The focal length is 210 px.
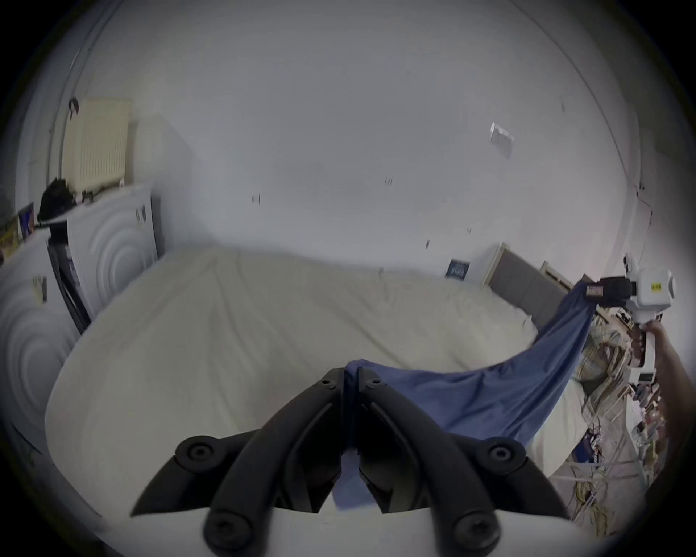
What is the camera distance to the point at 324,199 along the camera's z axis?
0.971m

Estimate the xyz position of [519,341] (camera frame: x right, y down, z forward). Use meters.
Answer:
(0.803, 0.294, 0.727)

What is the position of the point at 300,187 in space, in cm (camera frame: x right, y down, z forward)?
(-23.4, -44.7, 92.5)

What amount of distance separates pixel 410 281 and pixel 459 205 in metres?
0.564

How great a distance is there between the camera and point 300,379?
454mm

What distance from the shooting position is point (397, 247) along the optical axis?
1.150 meters

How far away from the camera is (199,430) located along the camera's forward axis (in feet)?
0.882

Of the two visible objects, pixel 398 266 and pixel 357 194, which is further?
pixel 398 266

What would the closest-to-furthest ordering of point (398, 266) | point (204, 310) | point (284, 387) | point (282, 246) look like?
point (284, 387)
point (204, 310)
point (282, 246)
point (398, 266)

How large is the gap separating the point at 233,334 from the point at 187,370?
0.565 feet

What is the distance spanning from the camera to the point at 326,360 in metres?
0.522

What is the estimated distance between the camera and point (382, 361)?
555 mm

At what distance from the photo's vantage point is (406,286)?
1.001 meters

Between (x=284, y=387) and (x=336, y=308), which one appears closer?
(x=284, y=387)

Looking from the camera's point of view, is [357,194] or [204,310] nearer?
[204,310]

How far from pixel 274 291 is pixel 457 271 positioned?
116.5 centimetres

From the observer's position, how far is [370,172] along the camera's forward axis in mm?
931

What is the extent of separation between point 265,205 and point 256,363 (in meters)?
0.779

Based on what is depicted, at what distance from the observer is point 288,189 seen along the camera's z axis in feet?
3.024

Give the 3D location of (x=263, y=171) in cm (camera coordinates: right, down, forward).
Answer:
(-41.1, -51.9, 85.8)

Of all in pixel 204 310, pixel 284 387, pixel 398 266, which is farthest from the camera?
pixel 398 266

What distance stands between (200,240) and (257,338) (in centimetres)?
83.1

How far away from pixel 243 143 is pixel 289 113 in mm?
262
